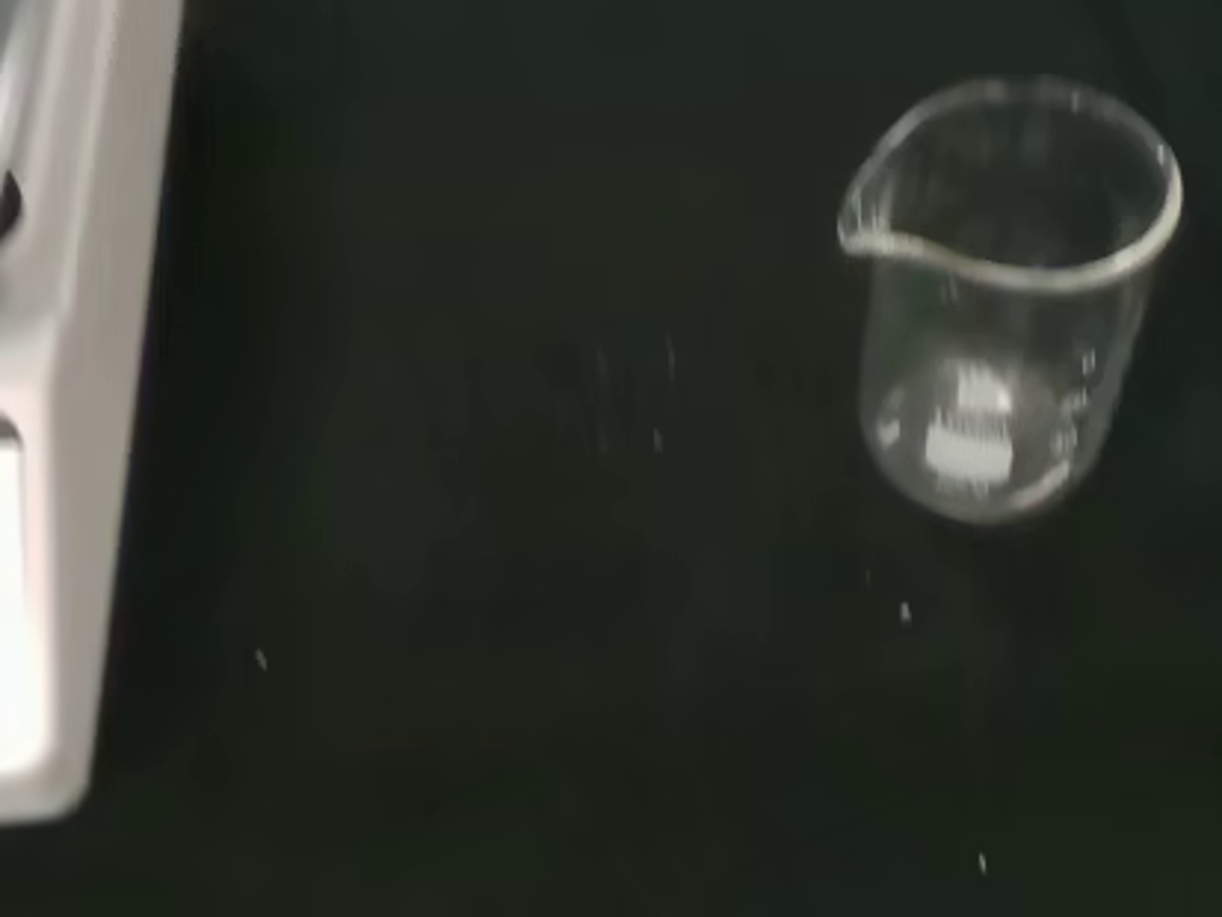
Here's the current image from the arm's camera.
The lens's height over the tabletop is 311 millimeters.
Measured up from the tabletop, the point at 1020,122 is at 67 millimeters.
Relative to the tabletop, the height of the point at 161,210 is 0 millimeters.
